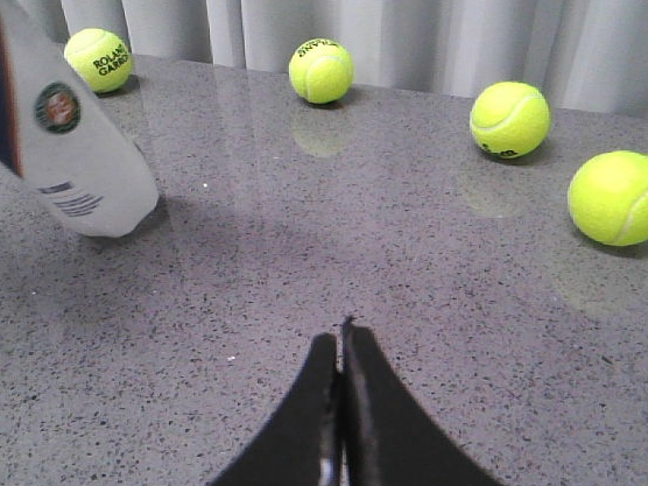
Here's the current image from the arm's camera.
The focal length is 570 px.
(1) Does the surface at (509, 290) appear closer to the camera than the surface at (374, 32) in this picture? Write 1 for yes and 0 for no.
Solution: 1
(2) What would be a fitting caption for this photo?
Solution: Four yellow-green tennis balls and a tilted silvery object on a speckled grey surface.
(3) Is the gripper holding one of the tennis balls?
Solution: No, it isn't.
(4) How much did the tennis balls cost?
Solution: The photo can't tell us what they cost.
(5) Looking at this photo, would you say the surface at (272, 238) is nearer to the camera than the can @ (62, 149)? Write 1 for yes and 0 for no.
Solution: 0
